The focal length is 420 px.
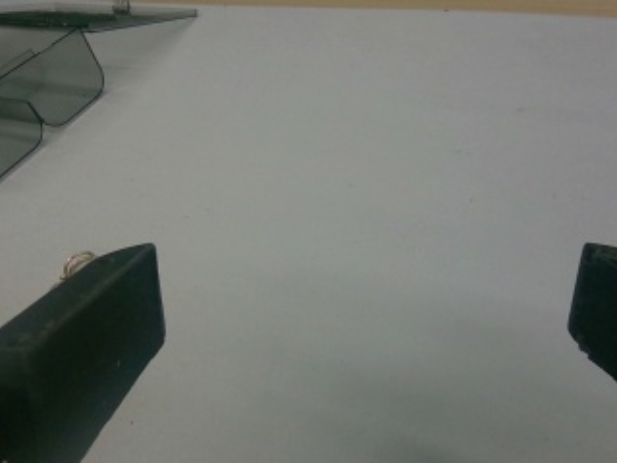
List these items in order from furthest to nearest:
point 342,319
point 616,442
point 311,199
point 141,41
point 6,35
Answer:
1. point 141,41
2. point 6,35
3. point 311,199
4. point 342,319
5. point 616,442

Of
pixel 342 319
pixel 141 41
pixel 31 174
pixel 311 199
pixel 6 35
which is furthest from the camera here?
pixel 141 41

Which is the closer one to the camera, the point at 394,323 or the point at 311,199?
the point at 394,323

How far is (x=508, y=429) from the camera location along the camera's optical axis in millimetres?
135

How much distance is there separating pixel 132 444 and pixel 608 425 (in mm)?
162

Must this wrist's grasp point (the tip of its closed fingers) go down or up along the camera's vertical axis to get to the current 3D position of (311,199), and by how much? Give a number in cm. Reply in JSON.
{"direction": "up", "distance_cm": 2.3}

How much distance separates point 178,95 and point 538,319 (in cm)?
27.4

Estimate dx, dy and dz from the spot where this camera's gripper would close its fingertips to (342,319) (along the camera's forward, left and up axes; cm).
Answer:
(6.0, -0.1, -3.0)

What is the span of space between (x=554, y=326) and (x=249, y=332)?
12.0 cm

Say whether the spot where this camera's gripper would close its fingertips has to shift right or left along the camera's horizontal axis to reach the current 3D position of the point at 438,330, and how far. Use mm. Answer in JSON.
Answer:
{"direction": "right", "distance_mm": 38}

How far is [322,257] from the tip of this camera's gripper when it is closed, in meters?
0.082

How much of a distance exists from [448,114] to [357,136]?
0.190ft

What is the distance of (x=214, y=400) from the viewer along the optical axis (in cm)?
15.7

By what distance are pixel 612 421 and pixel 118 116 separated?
1.056 ft

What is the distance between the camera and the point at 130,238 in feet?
0.721

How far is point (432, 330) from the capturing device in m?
0.162

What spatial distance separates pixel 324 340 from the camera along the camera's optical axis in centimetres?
16.7

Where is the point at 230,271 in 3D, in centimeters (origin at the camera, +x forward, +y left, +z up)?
(19.6, 3.6, -1.8)

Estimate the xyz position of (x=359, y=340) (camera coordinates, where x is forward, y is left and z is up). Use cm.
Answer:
(16.4, -2.0, -4.3)

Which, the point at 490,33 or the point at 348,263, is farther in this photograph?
the point at 490,33

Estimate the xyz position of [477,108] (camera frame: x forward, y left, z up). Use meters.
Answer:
(0.253, -0.104, 0.075)

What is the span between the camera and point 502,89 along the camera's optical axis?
10.30 inches

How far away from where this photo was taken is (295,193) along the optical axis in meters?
0.226

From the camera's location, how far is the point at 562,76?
0.864 ft

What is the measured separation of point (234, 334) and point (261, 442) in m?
0.045

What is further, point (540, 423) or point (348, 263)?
point (348, 263)

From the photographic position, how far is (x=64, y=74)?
0.933 ft
